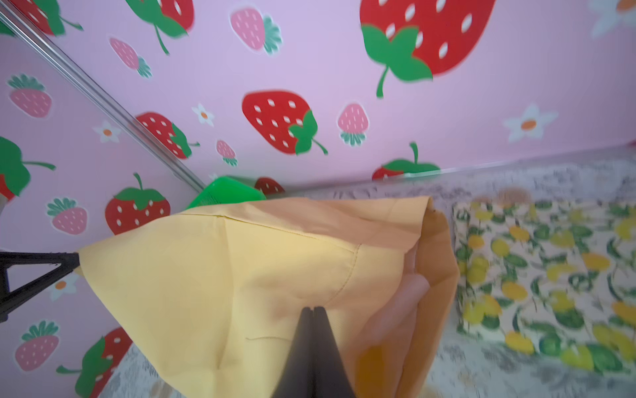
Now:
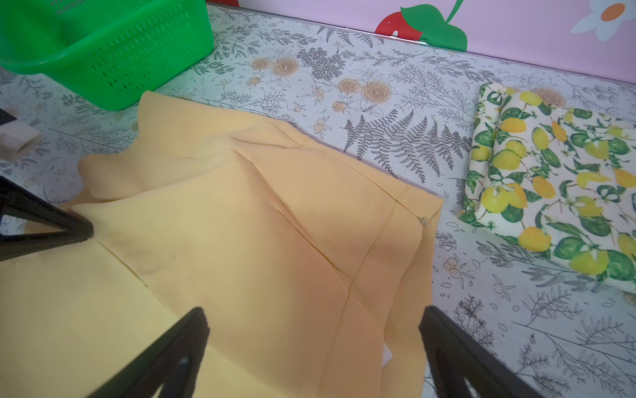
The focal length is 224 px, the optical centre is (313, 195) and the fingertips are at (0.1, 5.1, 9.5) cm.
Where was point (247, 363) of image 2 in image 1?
out of view
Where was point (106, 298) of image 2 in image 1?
out of view
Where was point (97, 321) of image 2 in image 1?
out of view
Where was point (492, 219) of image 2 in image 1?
[477, 330]
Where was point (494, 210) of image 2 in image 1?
[475, 322]
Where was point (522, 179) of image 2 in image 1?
[491, 289]
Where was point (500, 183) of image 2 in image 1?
[473, 297]
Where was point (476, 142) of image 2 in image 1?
[456, 258]
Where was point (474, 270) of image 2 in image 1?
[485, 378]
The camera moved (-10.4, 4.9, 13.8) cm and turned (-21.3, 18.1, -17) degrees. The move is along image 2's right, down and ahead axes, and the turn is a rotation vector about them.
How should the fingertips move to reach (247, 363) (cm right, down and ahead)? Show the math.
Match in image 1: out of view, so can't triangulate
Depth by eye ~ 18.0 cm
Right of the camera ~ -5.3 cm
Down from the camera ~ 12.6 cm
Offset = (right, down, depth) - fingertips = (-5.3, 12.6, 18.0) - (0.1, 5.1, 9.5) = (-5.4, 7.5, 8.5) cm
Between the fingers? no
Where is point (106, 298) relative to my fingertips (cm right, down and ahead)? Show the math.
Match in image 1: out of view, so can't triangulate
Depth by eye ~ 19.1 cm
Right of the camera ~ -17.8 cm
Down from the camera ~ 8.3 cm
Offset = (right, down, depth) - fingertips = (-17.8, 8.3, 19.1) - (0.1, 5.1, 9.5) = (-17.9, 3.2, 9.6) cm
Between the fingers? no
